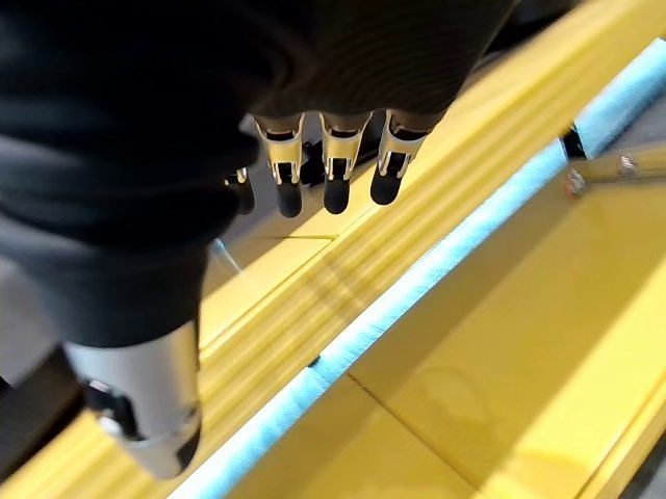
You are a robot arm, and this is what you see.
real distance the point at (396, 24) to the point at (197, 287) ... 6cm
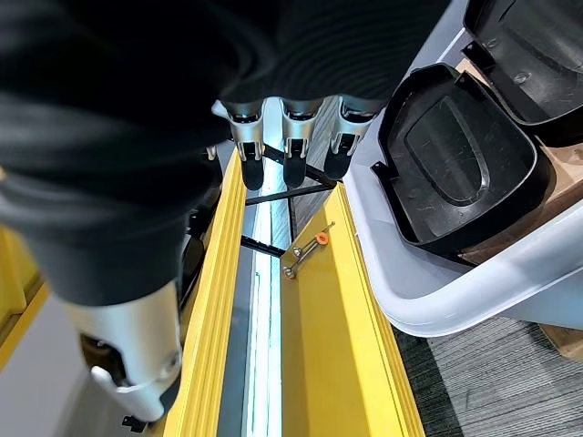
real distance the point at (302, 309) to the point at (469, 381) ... 38cm
